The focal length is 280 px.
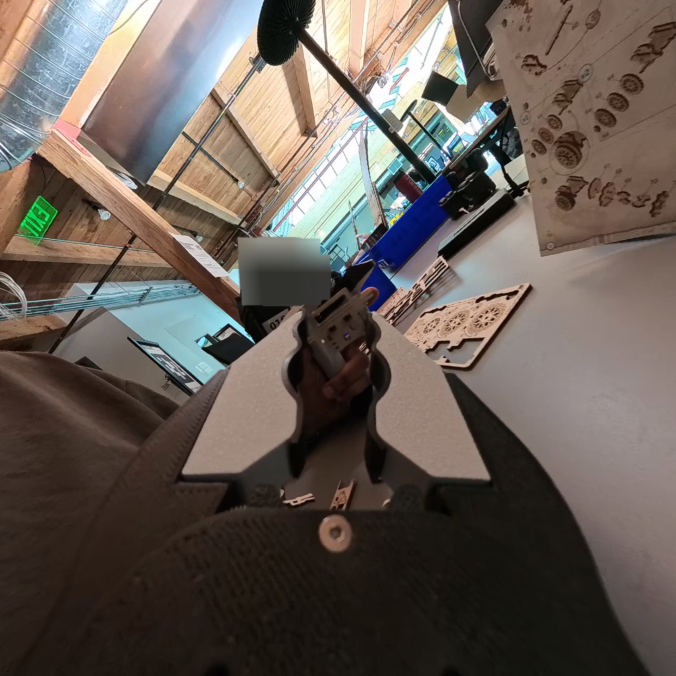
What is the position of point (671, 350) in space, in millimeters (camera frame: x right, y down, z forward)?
(136, 5, 116)

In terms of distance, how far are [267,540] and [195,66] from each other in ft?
9.382

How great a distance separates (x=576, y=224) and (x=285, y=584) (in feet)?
0.841

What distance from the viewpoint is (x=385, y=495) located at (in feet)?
0.615

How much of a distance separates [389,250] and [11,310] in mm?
3243

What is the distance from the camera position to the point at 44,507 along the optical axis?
8.09 inches

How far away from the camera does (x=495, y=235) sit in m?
0.391

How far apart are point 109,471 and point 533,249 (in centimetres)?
43.8

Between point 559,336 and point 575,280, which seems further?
point 575,280

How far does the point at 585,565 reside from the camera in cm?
5.0

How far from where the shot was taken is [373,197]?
1.236m

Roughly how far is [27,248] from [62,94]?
1858 mm

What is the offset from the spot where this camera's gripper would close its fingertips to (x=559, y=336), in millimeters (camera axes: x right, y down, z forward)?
(131, 13, 16)

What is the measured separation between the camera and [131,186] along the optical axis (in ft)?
9.012

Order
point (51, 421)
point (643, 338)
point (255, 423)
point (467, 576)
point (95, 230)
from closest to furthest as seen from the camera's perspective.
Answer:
point (467, 576)
point (255, 423)
point (643, 338)
point (51, 421)
point (95, 230)

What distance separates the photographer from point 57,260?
293.5cm

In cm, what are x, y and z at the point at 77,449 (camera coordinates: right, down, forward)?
(-22.7, 9.7, 24.8)

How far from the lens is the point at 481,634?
0.040m

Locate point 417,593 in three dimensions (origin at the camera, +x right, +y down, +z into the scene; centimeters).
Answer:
(1.2, 3.9, 4.3)

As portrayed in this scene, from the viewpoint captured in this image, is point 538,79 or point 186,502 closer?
point 186,502

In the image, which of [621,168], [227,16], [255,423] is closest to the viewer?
[255,423]

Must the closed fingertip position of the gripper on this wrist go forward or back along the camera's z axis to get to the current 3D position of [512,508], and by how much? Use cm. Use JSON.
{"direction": "back", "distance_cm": 9.5}

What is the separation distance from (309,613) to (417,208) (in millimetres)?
949

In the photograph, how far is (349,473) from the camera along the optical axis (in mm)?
244

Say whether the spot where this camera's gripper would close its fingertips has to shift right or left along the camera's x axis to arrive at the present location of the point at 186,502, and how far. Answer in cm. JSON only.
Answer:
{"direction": "left", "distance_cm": 3.1}

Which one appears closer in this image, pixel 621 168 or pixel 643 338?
pixel 643 338

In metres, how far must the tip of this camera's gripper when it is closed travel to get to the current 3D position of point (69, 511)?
0.254
